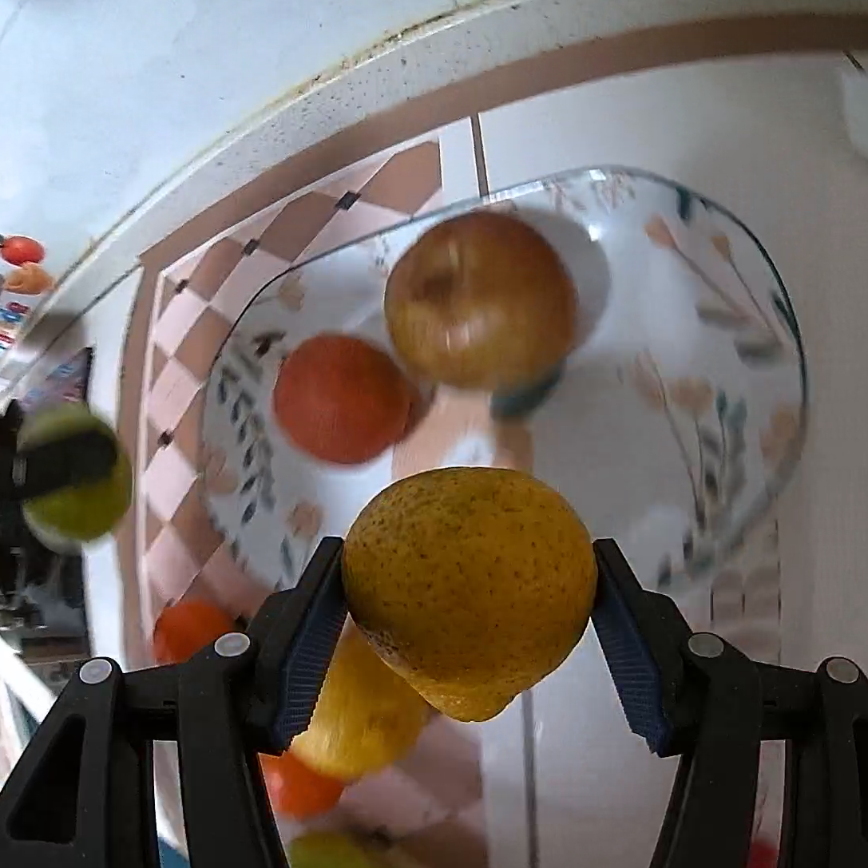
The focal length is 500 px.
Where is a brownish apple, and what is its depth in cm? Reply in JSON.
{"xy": [482, 297], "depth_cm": 14.4}
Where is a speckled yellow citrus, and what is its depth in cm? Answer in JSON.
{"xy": [465, 589], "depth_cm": 8.3}
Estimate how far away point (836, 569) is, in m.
0.138
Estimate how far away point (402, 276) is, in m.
0.158
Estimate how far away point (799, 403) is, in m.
0.130
